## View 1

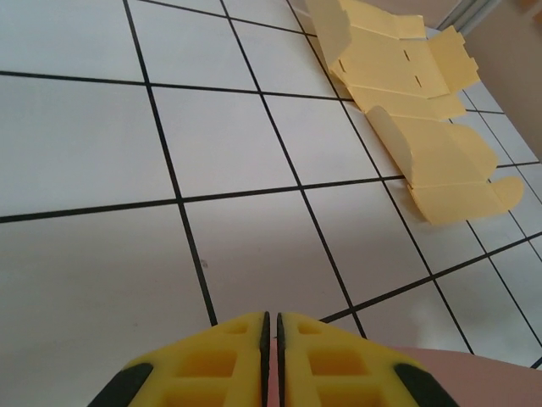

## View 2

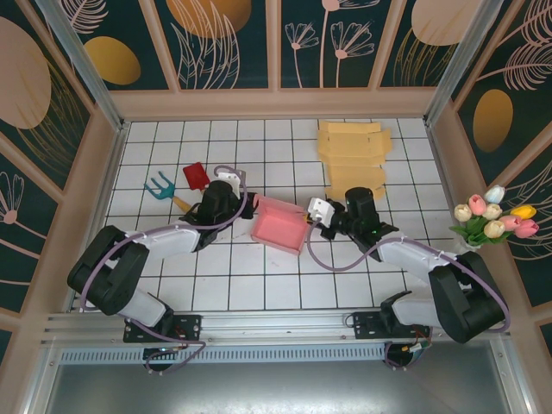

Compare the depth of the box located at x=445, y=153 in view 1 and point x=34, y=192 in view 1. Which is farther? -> the box located at x=445, y=153 in view 1
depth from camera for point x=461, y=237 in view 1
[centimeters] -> 33.7 centimetres
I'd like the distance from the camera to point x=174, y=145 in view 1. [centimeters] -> 23.6 centimetres
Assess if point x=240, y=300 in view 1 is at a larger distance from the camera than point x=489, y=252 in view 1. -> no
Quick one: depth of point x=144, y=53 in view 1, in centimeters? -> 26.4 centimetres
